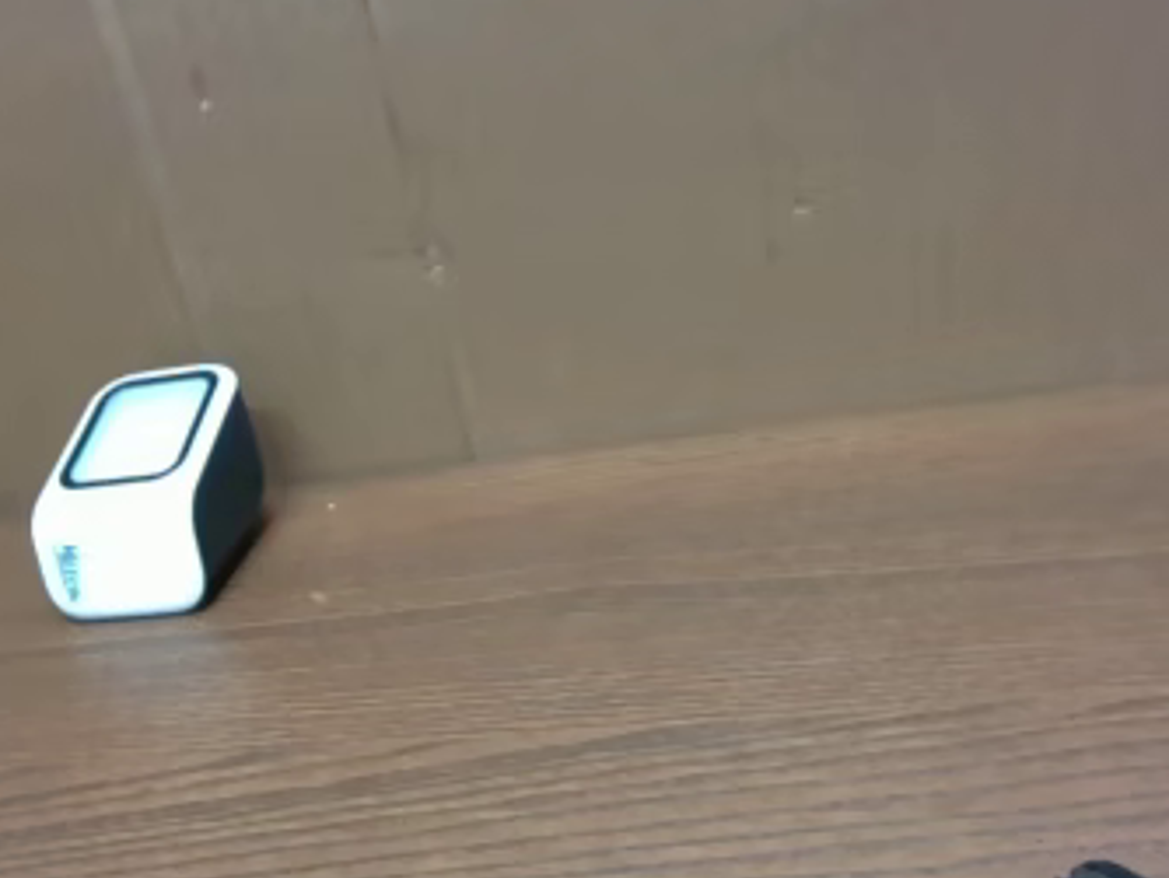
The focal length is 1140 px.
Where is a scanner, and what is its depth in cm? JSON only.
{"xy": [148, 494], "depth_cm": 55.1}
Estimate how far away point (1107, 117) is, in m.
0.529
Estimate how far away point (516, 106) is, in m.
0.574
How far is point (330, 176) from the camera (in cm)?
60.7
